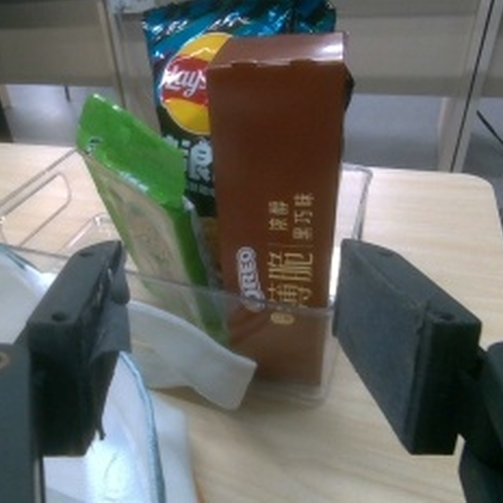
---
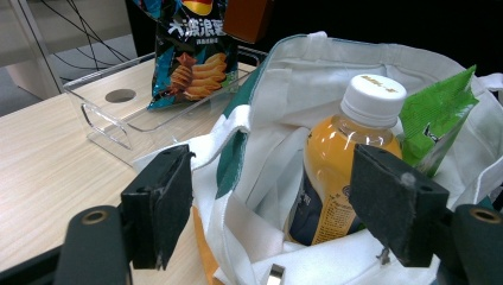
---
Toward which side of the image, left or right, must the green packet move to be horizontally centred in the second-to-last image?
Right.
